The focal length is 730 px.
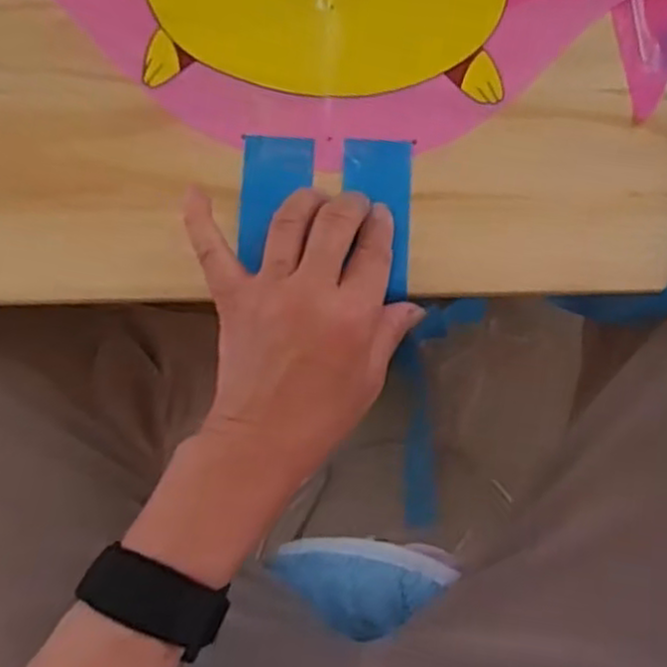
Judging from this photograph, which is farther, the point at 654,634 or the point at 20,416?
the point at 20,416

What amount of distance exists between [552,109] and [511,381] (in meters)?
0.535

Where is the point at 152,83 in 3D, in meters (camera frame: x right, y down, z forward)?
(-0.100, -0.146, 0.443)

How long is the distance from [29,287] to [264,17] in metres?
0.201

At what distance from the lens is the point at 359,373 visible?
37.6 cm

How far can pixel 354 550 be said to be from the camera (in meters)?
0.511

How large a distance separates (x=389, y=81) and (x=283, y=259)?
0.134 meters

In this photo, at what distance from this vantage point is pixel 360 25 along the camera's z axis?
42.5 centimetres

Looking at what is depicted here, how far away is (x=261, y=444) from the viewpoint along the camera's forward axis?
1.193ft

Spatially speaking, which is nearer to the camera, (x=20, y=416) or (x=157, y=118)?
(x=157, y=118)

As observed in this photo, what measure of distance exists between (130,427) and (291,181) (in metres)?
0.202

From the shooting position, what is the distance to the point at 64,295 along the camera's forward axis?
0.440 meters

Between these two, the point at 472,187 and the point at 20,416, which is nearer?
the point at 472,187

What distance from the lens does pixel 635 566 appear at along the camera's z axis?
40.6cm

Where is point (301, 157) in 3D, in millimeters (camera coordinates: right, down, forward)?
(-16, -105, 433)

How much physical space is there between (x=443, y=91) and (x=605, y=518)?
273 millimetres

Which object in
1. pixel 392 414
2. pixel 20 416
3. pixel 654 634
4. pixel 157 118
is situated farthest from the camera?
pixel 392 414

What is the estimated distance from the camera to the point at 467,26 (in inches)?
16.67

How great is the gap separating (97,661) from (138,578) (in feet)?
0.105

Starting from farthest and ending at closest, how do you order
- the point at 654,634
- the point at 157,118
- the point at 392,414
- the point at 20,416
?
the point at 392,414, the point at 20,416, the point at 157,118, the point at 654,634

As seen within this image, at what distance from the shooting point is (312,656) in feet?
1.489

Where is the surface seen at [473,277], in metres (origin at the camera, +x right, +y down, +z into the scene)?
(0.085, -0.034, 0.427)

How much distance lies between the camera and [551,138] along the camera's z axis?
0.422 m
